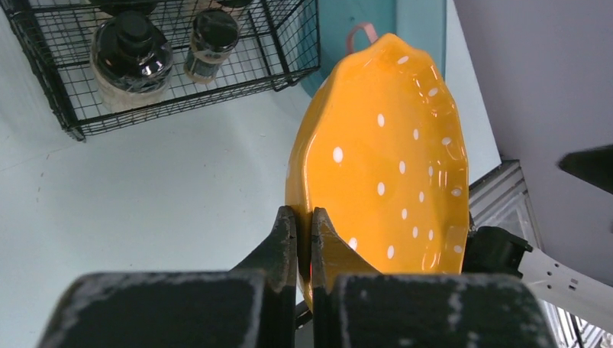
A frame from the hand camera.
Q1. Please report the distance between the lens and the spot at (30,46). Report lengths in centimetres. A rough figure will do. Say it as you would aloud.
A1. Thirty centimetres.

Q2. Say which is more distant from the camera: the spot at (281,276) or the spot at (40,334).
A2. The spot at (40,334).

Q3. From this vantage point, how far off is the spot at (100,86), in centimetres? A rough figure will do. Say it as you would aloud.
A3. Twenty-nine centimetres.

